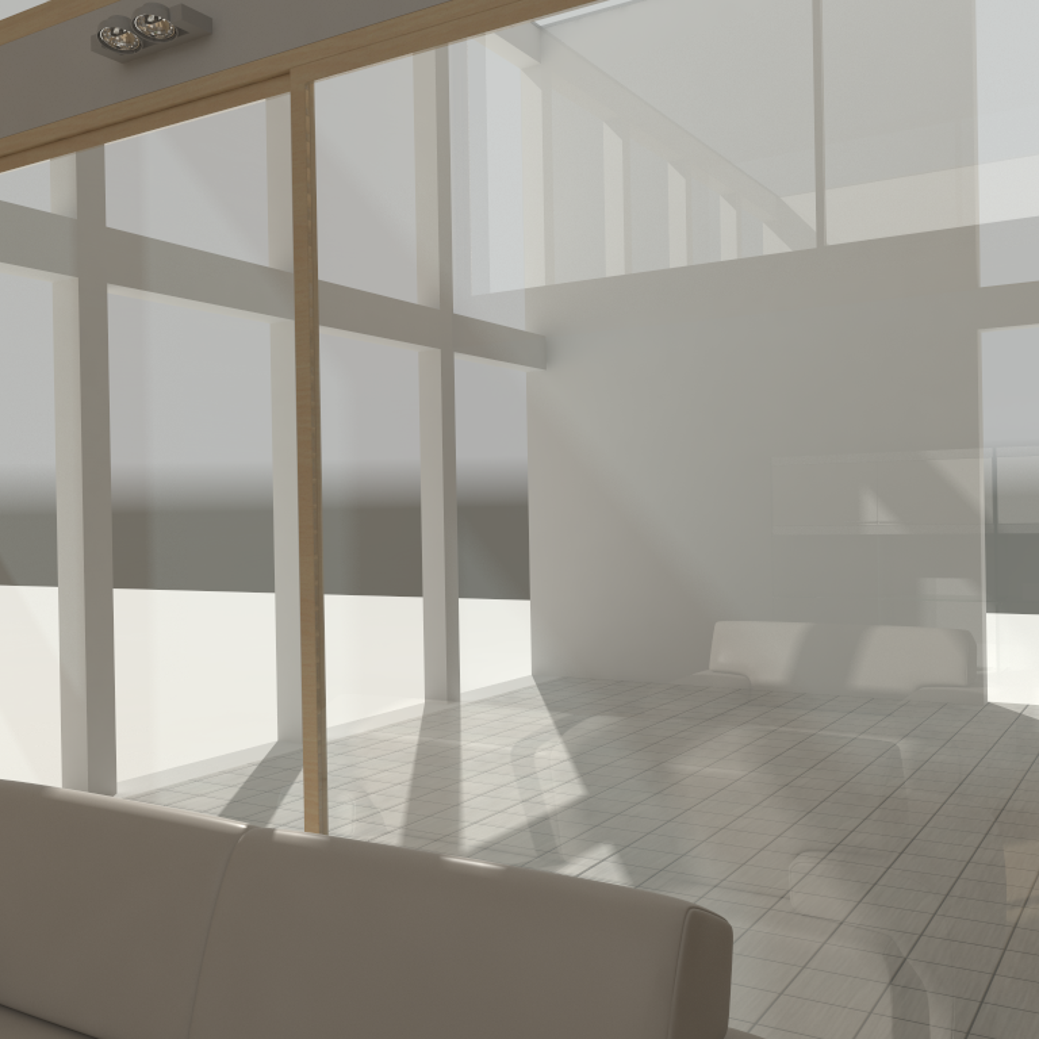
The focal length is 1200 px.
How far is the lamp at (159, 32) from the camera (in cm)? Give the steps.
Edge pixels: (92, 50), (205, 14)
Physical size: about 33.6 cm
Size in the image = sqrt((205 - 92)^2 + (50 - 14)^2) = 119 px
Depth = focal length * physical size / size in the image = 1200 * 33.6 / 119 = 338.8 cm
